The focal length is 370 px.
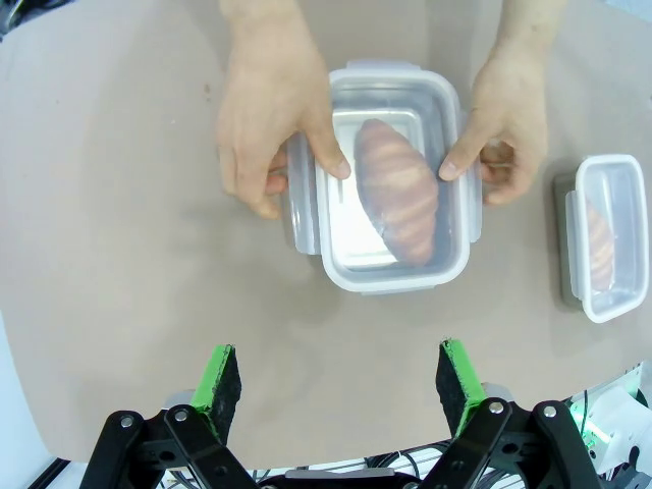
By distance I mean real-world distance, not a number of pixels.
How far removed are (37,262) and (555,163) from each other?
24.73 inches

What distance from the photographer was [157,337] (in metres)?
0.357

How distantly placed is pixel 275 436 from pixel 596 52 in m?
0.670

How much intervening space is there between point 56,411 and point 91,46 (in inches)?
17.79

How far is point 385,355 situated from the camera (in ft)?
1.243

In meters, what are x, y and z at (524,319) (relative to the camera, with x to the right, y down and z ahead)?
(0.236, 0.083, 0.391)

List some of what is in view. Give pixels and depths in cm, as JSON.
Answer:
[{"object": "roll", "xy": [397, 191], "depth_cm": 28.6}]

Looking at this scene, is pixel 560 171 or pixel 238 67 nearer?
pixel 238 67

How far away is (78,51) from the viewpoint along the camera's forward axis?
0.322 m

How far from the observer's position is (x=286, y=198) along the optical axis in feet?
1.172

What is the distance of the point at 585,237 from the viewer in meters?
0.325

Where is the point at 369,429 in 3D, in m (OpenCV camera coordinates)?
(0.050, 0.204, 0.385)

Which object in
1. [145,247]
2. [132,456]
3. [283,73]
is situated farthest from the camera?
[145,247]

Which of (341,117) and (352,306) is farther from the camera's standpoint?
(352,306)

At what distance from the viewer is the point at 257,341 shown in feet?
1.203

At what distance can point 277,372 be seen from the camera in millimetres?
371

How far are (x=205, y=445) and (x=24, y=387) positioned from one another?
0.469m

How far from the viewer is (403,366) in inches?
15.03
